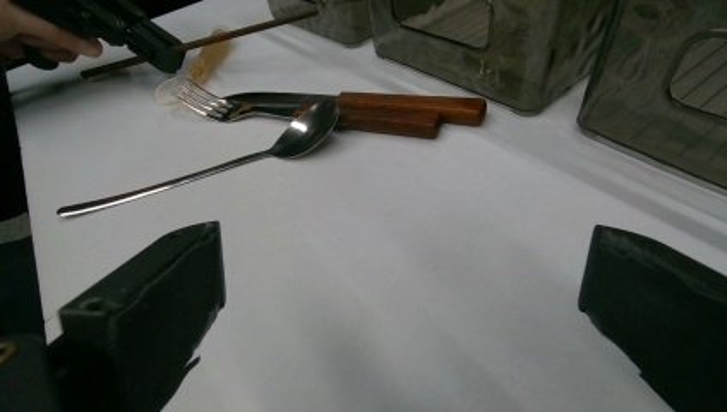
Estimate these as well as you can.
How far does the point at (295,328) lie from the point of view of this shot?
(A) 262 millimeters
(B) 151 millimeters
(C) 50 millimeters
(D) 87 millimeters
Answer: B
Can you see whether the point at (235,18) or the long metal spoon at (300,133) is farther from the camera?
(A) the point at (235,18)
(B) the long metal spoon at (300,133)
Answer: A
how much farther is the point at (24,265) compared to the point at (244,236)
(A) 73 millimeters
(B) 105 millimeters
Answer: B
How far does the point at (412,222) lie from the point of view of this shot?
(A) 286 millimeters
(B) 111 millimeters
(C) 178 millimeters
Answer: C
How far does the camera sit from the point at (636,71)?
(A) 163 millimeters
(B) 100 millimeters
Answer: A
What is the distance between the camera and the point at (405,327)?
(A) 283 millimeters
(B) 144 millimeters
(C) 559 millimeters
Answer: B
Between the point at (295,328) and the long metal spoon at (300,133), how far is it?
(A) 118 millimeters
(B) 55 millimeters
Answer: A
